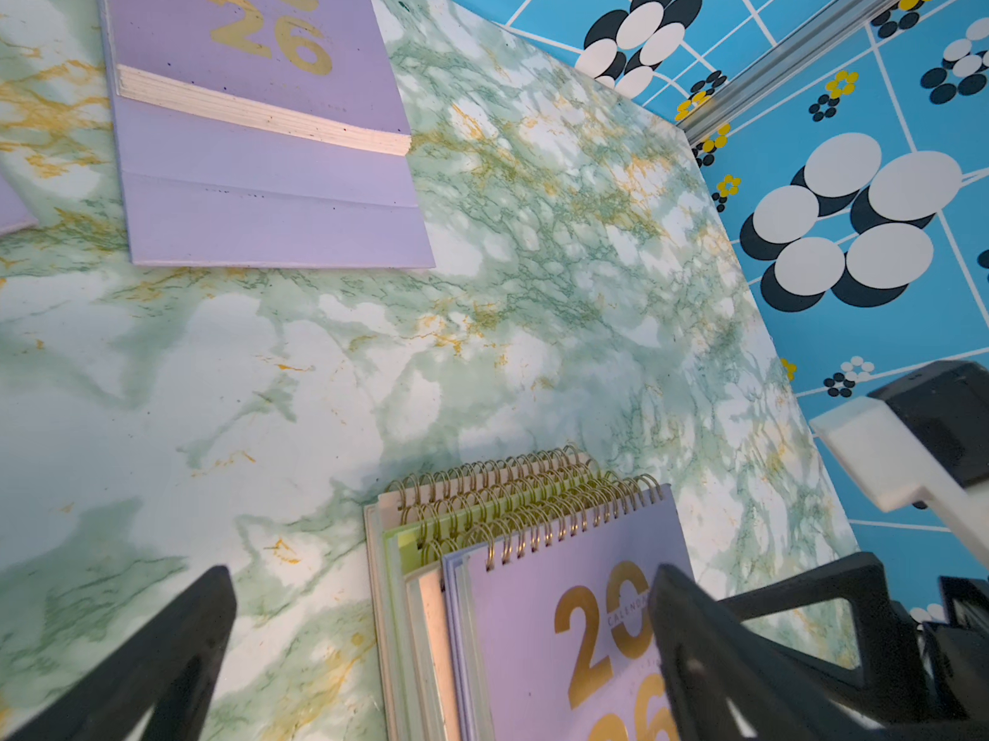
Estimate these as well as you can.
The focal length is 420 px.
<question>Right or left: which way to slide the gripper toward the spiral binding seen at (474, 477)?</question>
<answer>right</answer>
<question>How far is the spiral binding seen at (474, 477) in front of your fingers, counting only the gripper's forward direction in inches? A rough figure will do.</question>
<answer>roughly 4 inches</answer>
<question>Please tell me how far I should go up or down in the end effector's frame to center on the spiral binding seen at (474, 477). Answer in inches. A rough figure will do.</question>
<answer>3 inches down</answer>
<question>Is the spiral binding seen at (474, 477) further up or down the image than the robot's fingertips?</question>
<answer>up</answer>
